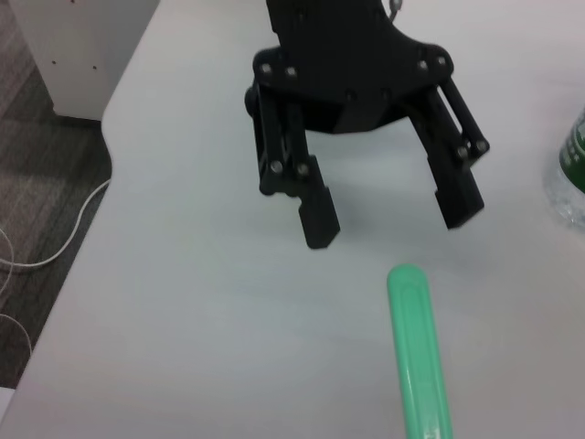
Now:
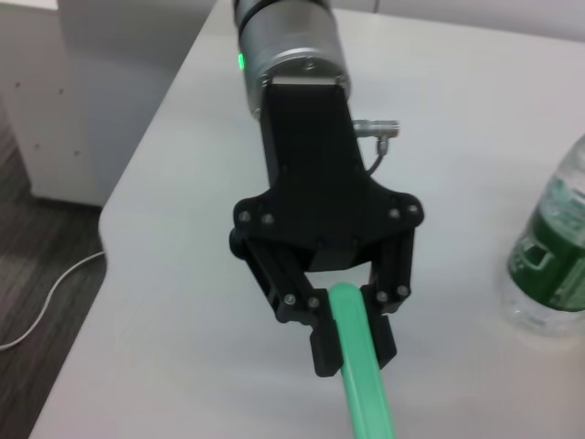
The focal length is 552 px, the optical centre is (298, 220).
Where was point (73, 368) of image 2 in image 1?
[81, 278]
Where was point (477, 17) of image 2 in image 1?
out of view
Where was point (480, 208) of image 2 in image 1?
[528, 99]
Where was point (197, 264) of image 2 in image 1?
[210, 168]
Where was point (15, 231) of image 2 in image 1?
[42, 151]
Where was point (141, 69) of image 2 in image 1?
out of view
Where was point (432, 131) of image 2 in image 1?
[474, 13]
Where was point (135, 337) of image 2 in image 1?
[146, 246]
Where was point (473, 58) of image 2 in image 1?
out of view
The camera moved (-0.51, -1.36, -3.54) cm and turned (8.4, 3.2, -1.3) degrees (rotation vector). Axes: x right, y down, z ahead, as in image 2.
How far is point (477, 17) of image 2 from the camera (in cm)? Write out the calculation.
In image 1: out of view, so can't triangulate
Estimated depth ≈ 68.4 cm
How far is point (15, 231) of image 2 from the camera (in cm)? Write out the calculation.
In image 1: (42, 151)
Lens distortion: small
With the camera's turn undone = (42, 151) rotated by (-8.4, -3.2, 1.3) degrees = (7, 225)
Disparity in x = 7 − 15 = -8 px, too small to triangulate
Estimated depth ≈ 139.0 cm
